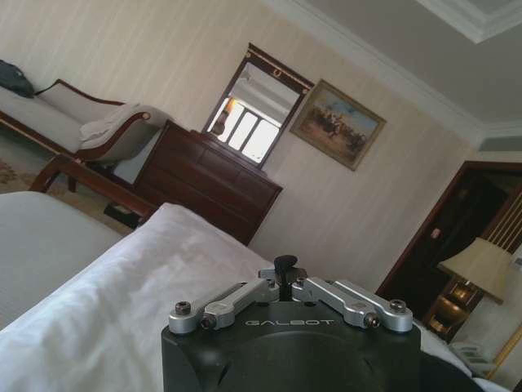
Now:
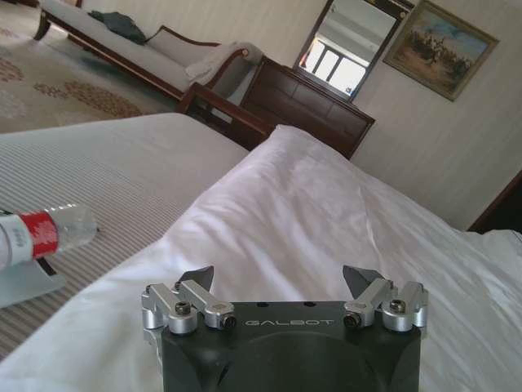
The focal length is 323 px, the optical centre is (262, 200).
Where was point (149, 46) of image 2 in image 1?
[40, 99]
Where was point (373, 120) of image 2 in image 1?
[281, 188]
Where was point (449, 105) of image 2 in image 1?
[351, 175]
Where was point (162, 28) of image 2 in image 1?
[58, 81]
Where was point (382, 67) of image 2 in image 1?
[289, 136]
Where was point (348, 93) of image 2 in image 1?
[257, 160]
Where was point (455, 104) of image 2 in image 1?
[356, 174]
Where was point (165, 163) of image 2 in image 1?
out of view
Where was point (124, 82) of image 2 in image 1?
[1, 137]
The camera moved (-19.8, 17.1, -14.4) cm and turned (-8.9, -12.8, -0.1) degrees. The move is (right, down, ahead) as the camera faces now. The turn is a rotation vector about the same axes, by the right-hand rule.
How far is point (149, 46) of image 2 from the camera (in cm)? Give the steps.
In image 1: (40, 99)
Lens distortion: small
Without the rotation = (40, 99) rotated by (8.9, 12.8, 0.1) degrees = (124, 56)
Disparity in x = 124 - 149 = -25 px
Pixels from centre = 124 - 262 = -138 px
Depth = (focal length · move right - pixels from centre · move ahead) / disparity = (323 · (-19.8) - (-138) · (-14.4)) / (-25) = (-6395.4 - 1987.2) / (-25) = -8382.6 / (-25) = 335.3 cm
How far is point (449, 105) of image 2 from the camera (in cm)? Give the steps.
In image 1: (351, 175)
Lens distortion: small
Without the rotation = (351, 175) rotated by (8.9, 12.8, 0.1) degrees = (439, 119)
Disparity in y = 119 - 105 = 14 px
Pixels from centre = 119 - 200 = -81 px
Depth = (focal length · move down - pixels from centre · move ahead) / disparity = (323 · 17.1 - (-81) · (-14.4)) / 14 = (5523.3 - 1166.4) / 14 = 4356.9 / 14 = 311.2 cm
